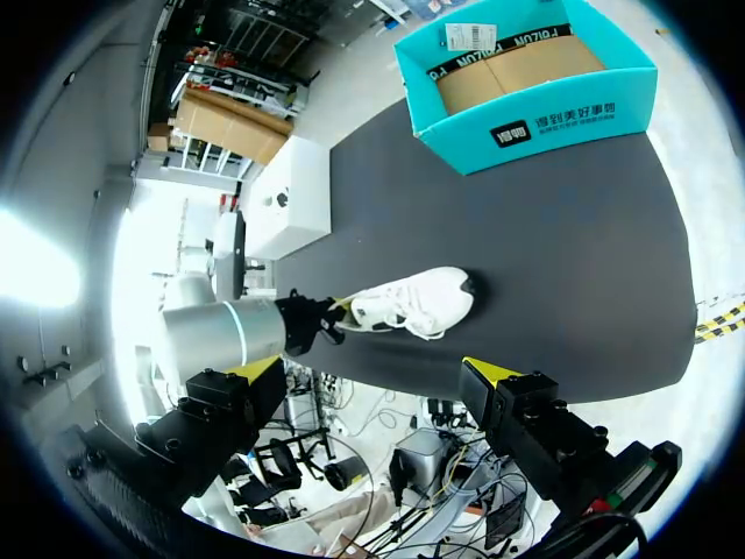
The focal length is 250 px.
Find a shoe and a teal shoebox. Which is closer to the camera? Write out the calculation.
Shoe: at (425, 303), depth ≈ 37.9 cm
Teal shoebox: at (531, 113), depth ≈ 22.2 cm
Comparison: 22.2 < 37.9
Answer: teal shoebox
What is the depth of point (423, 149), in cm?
48.2
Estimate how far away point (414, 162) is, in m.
0.495
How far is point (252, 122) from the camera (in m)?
2.631
